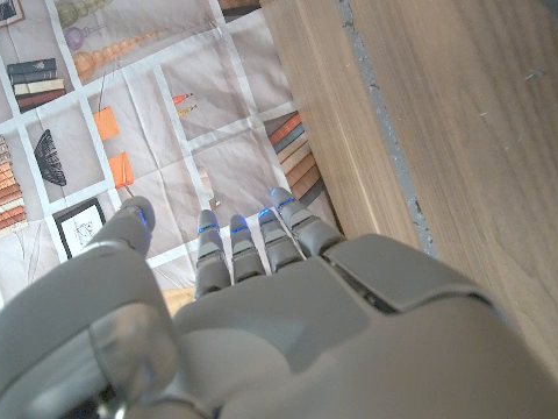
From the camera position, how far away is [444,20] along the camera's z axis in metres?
0.178

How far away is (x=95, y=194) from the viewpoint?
46.8 cm

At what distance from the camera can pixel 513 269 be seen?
19.9 centimetres

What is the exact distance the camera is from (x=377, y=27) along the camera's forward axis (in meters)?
0.234

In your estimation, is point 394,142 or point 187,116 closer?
point 394,142

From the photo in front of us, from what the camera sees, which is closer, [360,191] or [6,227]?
[360,191]

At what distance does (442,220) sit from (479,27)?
13.5 cm

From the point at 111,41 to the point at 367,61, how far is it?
20.26 inches

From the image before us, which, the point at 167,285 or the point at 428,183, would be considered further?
the point at 167,285

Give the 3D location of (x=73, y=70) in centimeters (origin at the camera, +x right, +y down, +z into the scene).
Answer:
(-41.9, -26.1, 48.0)

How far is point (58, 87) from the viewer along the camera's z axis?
0.475m

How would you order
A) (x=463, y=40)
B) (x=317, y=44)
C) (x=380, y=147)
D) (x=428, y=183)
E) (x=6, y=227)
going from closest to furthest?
(x=463, y=40)
(x=428, y=183)
(x=380, y=147)
(x=317, y=44)
(x=6, y=227)

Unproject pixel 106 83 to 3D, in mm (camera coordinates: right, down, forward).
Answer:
(-349, -235, 485)

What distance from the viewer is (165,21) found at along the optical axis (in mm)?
504

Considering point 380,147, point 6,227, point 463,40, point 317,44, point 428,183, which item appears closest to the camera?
point 463,40

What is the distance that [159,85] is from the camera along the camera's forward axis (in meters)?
0.496

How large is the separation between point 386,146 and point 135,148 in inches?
17.37

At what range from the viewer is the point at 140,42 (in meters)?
0.496

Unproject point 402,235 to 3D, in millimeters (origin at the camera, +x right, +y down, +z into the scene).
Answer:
(136, 28, 318)

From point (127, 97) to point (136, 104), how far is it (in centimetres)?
2.4

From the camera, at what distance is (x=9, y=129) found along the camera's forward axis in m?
0.462

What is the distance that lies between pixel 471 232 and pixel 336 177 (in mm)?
247

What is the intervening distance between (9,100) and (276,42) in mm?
554
